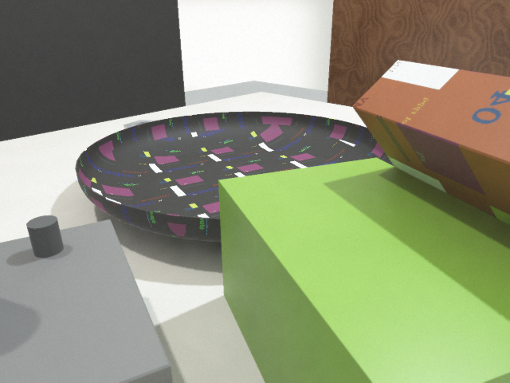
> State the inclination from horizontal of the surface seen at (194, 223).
86 deg
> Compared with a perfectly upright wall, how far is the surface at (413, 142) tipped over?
41 deg
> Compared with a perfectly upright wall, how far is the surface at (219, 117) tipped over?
8 deg
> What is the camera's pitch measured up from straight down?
66 deg
